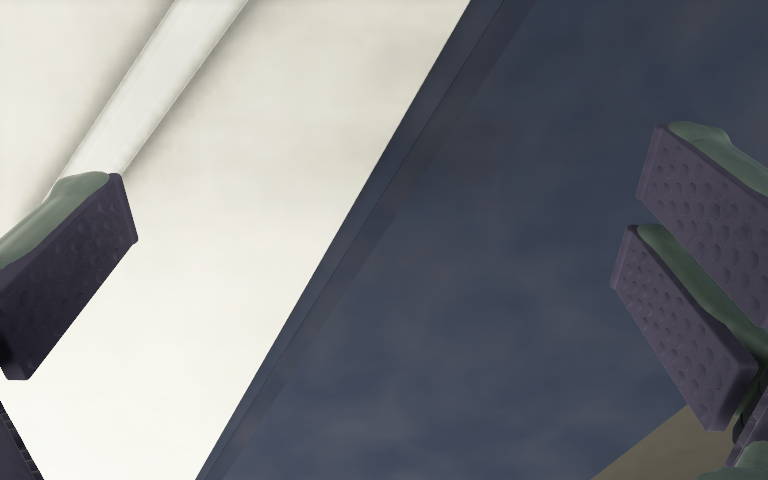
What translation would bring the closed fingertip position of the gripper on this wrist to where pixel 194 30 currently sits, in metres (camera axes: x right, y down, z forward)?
(-0.049, -0.047, 0.012)

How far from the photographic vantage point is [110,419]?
24.3 cm

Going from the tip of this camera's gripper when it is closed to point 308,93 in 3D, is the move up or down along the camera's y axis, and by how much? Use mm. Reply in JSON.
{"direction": "up", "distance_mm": 36}

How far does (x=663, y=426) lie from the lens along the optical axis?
1408 millimetres

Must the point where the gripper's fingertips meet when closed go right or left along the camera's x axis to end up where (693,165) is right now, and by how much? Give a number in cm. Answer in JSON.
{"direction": "right", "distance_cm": 6.1}

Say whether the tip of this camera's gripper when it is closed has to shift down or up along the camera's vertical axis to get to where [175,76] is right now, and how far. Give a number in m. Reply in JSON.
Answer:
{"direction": "up", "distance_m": 0.037}

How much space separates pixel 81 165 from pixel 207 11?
6.3 centimetres

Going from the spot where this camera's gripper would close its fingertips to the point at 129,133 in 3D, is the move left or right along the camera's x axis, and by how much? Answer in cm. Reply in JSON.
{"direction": "left", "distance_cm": 7.4}

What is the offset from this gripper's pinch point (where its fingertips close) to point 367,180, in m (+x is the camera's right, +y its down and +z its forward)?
(-0.005, -0.012, 0.051)

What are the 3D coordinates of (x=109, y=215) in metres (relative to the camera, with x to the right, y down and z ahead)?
(-0.061, -0.005, 0.120)

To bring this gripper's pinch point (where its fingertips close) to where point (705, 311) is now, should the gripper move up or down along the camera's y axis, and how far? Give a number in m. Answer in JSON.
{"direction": "down", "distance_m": 0.022}

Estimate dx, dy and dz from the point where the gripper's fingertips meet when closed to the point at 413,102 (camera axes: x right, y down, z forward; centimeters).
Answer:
(1.0, -3.5, 3.6)

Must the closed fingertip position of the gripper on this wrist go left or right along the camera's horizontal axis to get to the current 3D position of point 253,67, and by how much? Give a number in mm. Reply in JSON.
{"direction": "left", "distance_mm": 37}

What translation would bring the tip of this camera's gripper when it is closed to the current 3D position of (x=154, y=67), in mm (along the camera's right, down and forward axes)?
(-62, -39, 17)

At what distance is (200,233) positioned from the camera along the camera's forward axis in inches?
7.42

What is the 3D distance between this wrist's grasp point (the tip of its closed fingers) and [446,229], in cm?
6.6

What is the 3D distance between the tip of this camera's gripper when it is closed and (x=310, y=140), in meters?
0.051

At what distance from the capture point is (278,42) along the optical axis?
0.503 feet
